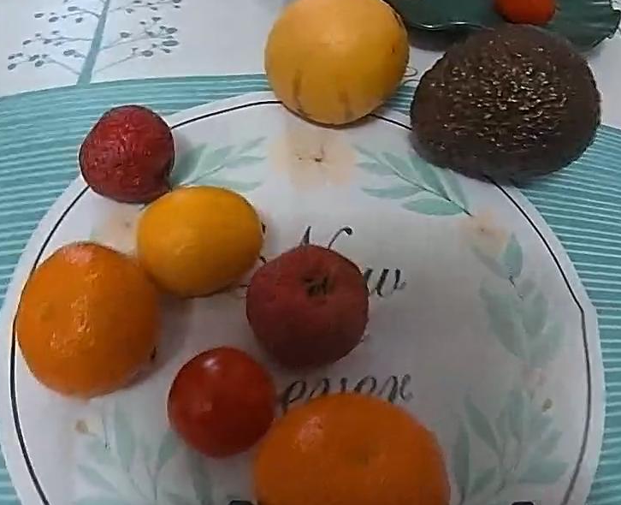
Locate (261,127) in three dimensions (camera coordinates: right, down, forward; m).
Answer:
(-0.019, -0.049, 0.200)

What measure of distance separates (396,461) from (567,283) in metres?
0.12

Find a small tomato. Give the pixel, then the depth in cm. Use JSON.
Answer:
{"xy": [220, 401], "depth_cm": 12.1}

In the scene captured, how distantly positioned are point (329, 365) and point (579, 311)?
0.318 feet

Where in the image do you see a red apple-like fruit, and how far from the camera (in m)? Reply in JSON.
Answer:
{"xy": [307, 307], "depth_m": 0.133}

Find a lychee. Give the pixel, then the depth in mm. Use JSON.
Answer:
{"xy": [126, 153], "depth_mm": 156}

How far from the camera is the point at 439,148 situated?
182 millimetres

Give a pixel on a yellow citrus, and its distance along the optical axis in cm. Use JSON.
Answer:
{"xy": [198, 240], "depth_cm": 14.2}

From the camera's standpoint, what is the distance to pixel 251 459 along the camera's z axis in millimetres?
135

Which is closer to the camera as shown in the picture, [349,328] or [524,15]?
[349,328]

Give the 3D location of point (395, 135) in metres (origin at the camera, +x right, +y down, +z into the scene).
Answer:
(0.033, -0.048, 0.208)

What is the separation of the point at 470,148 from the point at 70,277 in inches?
5.22

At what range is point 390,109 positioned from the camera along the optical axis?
0.707 feet

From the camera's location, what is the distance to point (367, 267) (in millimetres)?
173

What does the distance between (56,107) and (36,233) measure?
0.209 feet

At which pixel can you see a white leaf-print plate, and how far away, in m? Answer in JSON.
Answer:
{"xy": [512, 350], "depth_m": 0.164}

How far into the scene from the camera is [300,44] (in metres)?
0.17

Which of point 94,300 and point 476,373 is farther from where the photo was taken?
point 476,373

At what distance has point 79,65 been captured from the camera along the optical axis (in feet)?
0.70

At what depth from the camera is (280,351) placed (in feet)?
0.45

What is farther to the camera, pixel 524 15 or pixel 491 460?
pixel 524 15

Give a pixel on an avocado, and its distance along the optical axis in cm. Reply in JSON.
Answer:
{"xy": [506, 102], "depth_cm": 16.4}

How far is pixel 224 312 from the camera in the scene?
0.16 metres
